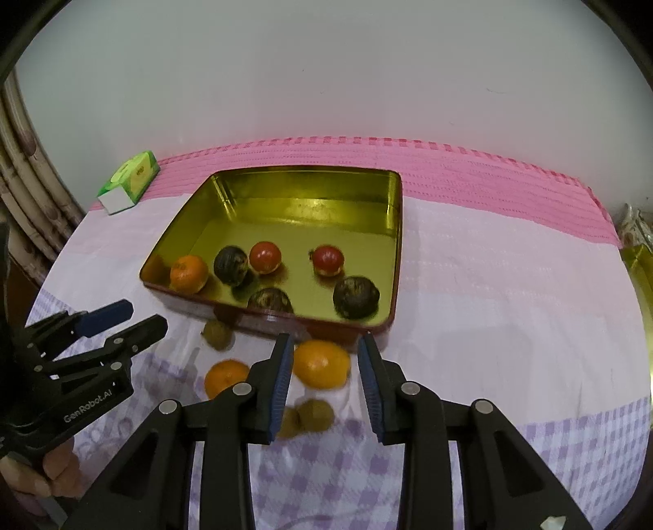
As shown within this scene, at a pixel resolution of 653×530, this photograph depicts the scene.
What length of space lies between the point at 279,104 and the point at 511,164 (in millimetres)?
412

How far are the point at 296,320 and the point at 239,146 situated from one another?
0.409 metres

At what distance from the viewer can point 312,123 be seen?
379 millimetres

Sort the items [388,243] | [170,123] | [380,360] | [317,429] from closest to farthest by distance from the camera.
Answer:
[380,360], [317,429], [388,243], [170,123]

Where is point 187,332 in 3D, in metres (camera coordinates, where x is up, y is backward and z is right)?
(-0.054, -0.215, -0.133)

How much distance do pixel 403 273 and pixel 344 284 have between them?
65 mm

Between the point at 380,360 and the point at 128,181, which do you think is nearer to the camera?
the point at 380,360

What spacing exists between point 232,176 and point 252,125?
19.2 cm

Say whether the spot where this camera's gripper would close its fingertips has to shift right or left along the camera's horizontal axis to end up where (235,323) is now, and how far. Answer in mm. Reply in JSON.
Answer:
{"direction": "left", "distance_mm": 74}

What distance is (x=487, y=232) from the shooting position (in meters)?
0.240

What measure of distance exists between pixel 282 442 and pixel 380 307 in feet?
0.441

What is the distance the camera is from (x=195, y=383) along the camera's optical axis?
18.5 cm

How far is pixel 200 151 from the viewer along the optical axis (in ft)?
1.484

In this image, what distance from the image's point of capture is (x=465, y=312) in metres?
0.193

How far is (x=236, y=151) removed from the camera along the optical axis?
41.2cm

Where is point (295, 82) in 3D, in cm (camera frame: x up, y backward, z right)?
(31.9, -32.1, -4.7)

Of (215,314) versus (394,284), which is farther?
(215,314)

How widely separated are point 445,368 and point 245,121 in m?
0.491

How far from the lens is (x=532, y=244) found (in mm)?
223

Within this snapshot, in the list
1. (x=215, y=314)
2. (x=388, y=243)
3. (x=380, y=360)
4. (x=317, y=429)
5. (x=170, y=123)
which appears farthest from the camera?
(x=170, y=123)

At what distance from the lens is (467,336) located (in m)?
0.181

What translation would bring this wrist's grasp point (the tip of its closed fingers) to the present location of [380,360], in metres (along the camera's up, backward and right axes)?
(0.003, 0.035, 0.021)

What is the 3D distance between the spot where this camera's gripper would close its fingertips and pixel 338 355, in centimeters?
3.6

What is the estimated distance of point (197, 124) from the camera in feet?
1.329

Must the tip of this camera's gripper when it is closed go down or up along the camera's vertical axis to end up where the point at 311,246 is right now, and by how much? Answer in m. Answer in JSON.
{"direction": "up", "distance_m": 0.067}

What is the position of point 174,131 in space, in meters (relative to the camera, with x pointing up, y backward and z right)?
(0.326, -0.419, -0.335)

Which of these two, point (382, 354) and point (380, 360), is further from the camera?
point (382, 354)
